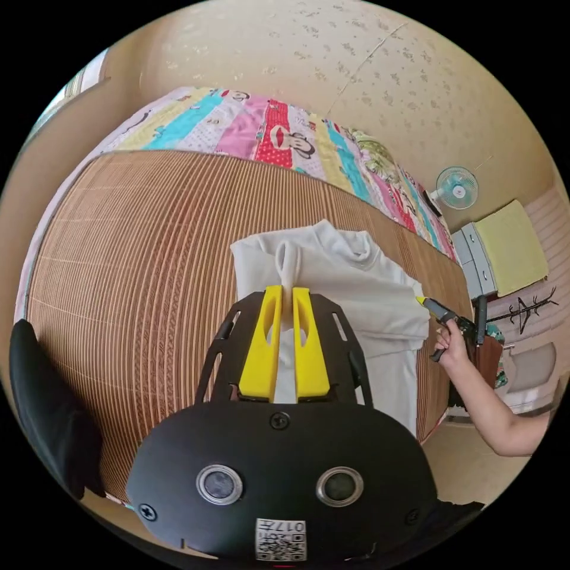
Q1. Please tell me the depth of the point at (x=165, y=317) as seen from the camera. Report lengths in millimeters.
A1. About 172 mm

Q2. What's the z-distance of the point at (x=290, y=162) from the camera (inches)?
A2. About 13.3 in

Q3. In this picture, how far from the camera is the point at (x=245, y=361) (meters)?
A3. About 0.071 m

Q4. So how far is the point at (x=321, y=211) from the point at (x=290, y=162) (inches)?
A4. About 6.5 in

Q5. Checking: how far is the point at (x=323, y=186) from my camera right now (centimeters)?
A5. About 35.3 cm

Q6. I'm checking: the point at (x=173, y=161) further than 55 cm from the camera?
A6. No

